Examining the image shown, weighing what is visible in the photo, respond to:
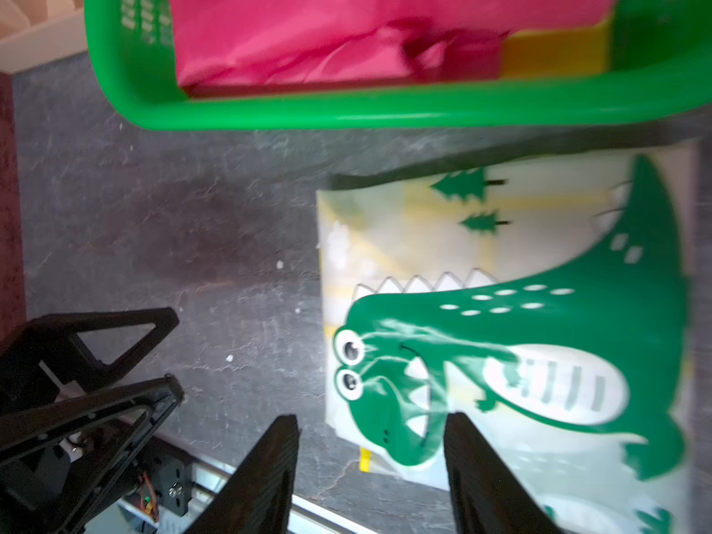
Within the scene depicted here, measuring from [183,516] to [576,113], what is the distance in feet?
1.69

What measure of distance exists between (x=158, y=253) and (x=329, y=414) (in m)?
0.27

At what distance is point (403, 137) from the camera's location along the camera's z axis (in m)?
0.24

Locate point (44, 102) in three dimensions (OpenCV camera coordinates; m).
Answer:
(-0.425, -0.210, 0.422)

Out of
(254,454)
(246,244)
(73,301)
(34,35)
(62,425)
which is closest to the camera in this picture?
(254,454)

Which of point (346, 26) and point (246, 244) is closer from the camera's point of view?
point (346, 26)

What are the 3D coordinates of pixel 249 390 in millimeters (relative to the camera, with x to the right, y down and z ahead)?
(-110, 120, 318)

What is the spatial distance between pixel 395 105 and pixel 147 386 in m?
0.18

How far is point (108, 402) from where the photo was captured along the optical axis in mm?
154

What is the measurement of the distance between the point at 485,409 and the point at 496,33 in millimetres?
207

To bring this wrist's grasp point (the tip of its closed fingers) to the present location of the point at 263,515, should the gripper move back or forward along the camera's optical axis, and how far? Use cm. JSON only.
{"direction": "back", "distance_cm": 2.1}

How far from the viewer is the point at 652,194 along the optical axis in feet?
0.50

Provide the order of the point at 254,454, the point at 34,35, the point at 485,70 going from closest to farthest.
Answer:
1. the point at 254,454
2. the point at 485,70
3. the point at 34,35

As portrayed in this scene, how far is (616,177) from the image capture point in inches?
6.27

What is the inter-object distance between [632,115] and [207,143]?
13.19 inches

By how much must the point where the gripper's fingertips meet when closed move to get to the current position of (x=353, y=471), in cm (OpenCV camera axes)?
(-0.6, 12.6, 18.3)

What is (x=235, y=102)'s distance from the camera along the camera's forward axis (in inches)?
6.82

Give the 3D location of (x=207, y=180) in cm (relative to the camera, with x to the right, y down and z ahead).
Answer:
(-15.5, -8.4, 31.7)

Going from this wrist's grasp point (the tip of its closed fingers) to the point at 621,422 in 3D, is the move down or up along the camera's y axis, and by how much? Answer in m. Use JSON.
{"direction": "down", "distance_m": 0.031}

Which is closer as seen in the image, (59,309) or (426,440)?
(426,440)

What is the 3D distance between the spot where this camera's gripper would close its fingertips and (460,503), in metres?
0.03

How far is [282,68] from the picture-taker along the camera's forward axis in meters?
0.19

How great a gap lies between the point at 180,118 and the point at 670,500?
0.35 m

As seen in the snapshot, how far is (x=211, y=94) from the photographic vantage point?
222 mm

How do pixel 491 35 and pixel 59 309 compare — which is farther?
pixel 59 309

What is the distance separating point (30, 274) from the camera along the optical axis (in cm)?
47.5

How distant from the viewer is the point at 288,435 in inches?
3.65
